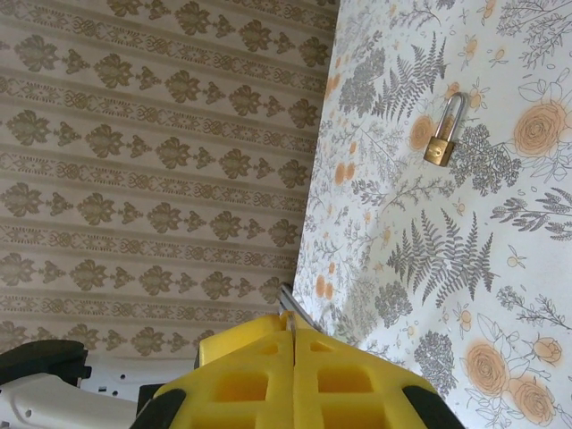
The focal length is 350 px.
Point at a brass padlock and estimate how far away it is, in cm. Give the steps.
Pixel: (440, 147)
Opposite edges: (434, 163), (462, 93)
Apparent size = √((462 - 434)² + (163 - 93)²) = 75 px
Physical size ≈ 7.3 cm
Distance from the camera = focal length × physical size / apparent size = 350 × 7.3 / 75 = 34.1 cm
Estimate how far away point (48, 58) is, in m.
0.666
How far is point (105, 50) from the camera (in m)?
0.690
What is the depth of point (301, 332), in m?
0.088
